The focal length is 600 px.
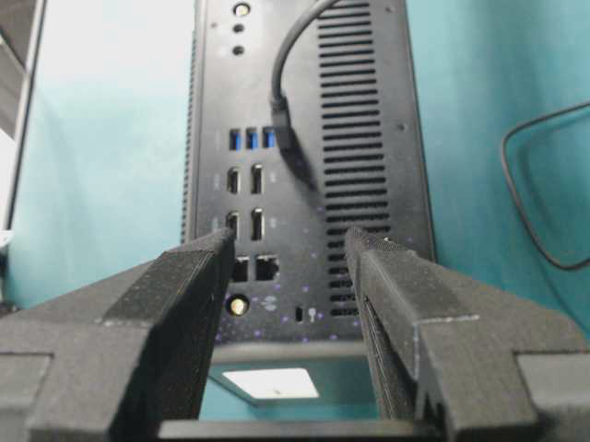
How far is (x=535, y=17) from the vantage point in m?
0.534

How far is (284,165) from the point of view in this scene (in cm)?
29.0

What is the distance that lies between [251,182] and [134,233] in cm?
23.2

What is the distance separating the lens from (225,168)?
293 mm

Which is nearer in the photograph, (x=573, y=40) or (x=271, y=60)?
(x=271, y=60)

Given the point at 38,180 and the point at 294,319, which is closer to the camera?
the point at 294,319

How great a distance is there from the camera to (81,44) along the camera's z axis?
0.575m

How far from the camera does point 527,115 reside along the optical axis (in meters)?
0.498

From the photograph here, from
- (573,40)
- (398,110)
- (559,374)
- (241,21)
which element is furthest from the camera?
(573,40)

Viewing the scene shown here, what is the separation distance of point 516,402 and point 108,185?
18.95 inches

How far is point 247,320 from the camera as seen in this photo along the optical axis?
0.862ft

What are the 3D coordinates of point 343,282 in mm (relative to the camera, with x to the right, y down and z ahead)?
(23, 23, 265)

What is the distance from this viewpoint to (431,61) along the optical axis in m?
0.528

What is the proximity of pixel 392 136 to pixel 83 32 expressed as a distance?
0.411 m

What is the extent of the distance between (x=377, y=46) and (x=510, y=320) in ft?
0.820

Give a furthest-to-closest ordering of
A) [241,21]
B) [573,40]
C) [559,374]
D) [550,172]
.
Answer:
1. [573,40]
2. [550,172]
3. [241,21]
4. [559,374]

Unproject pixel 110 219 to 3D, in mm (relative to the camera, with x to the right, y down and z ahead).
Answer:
(-151, -9, 500)

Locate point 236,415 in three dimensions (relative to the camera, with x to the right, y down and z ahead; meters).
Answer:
(-0.039, 0.132, 0.429)

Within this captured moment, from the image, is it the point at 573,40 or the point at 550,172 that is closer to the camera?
the point at 550,172

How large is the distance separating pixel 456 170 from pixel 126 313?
433mm

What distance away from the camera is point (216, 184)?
0.950 ft

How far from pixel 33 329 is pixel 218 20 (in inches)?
10.89

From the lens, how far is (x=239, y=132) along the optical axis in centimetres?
30.3
